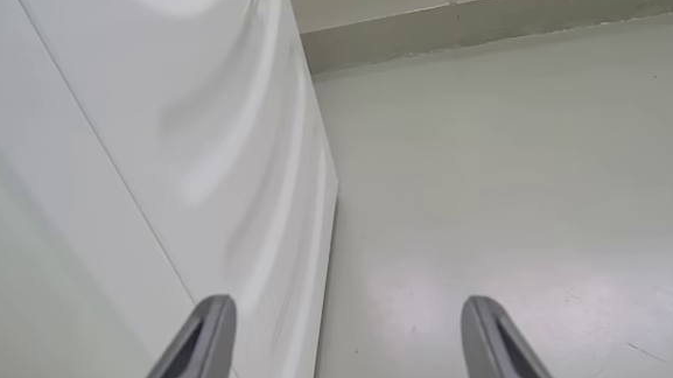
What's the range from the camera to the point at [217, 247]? Somewhere near 338mm.
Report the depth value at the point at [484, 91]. The depth is 854mm.
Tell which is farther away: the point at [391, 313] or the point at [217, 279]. It's the point at [391, 313].
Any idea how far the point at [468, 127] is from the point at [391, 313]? 331mm or so.
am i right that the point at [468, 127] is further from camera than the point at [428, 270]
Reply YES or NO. YES.
